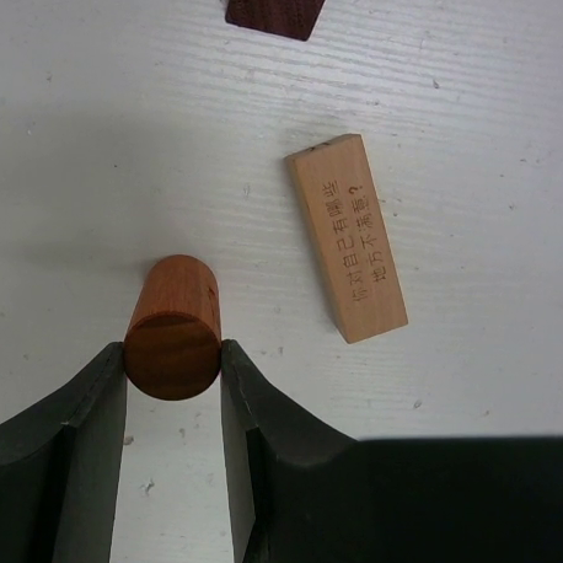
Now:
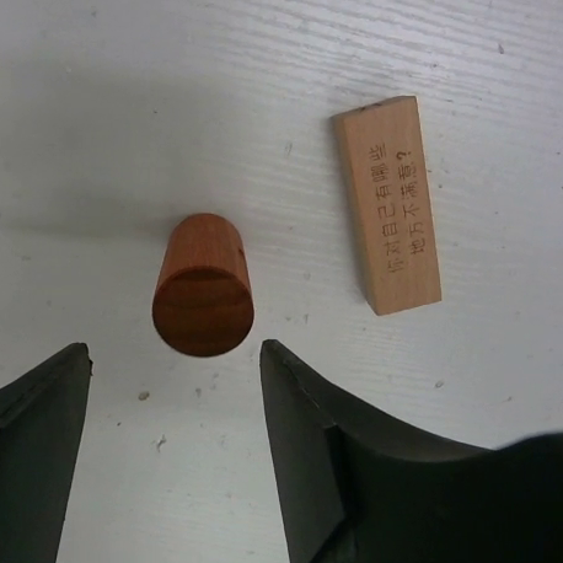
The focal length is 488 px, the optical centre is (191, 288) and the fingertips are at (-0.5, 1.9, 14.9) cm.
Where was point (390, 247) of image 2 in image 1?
[352, 277]
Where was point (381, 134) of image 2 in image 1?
[332, 171]
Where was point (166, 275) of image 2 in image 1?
[134, 323]
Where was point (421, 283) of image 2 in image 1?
[386, 309]
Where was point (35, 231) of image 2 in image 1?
[8, 284]
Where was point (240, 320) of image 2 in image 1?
[207, 361]
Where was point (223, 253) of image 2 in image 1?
[189, 296]
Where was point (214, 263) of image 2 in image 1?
[178, 308]
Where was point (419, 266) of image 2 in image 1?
[383, 293]
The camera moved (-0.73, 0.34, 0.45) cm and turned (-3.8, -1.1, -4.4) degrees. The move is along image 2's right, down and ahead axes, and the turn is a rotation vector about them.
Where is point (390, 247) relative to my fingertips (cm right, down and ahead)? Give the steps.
In image 1: (352, 277)
Lens distortion: small
With the camera's turn undone = (352, 277) rotated by (3.8, 1.1, 4.4) degrees = (365, 257)
Parallax in x = 365 − 390 = -25 px
Pixels from centre = 365 − 191 = 174 px
Depth = (focal length × move right − pixels from centre × move ahead) ÷ parallax = (488 × (-0.73) − 174 × 0.45) ÷ (-25) = (-356.24 − 78.3) ÷ (-25) = -434.54 ÷ (-25) = 17.4 cm
Right of the camera = (x − centre x) × depth ÷ focal length = (390 − 191) × 17.4 ÷ 488 = 7.1 cm
Down from the camera = (y − centre y) × depth ÷ focal length = (247 − 288) × 17.4 ÷ 488 = -1.5 cm
Offset = (right, down, depth) − fingertips = (7.1, -1.5, 17.4) − (-0.5, 1.9, 14.9) = (7.6, -3.4, 2.5) cm
Would the fingertips close on that exact spot? no
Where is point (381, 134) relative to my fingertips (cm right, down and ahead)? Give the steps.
In image 1: (332, 171)
Lens distortion: small
With the camera's turn undone = (332, 171) rotated by (3.8, 1.1, 4.4) degrees = (355, 147)
Parallax in x = 355 − 381 = -26 px
Pixels from centre = 355 − 191 = 164 px
Depth = (focal length × move right − pixels from centre × move ahead) ÷ parallax = (488 × (-0.73) − 164 × 0.45) ÷ (-26) = (-356.24 − 73.8) ÷ (-26) = -430.04 ÷ (-26) = 16.5 cm
Right of the camera = (x − centre x) × depth ÷ focal length = (381 − 191) × 16.5 ÷ 488 = 6.4 cm
Down from the camera = (y − centre y) × depth ÷ focal length = (134 − 288) × 16.5 ÷ 488 = -5.2 cm
Offset = (right, down, depth) − fingertips = (6.4, -5.2, 16.5) − (-0.5, 1.9, 14.9) = (6.9, -7.1, 1.6) cm
Would the fingertips close on that exact spot? no
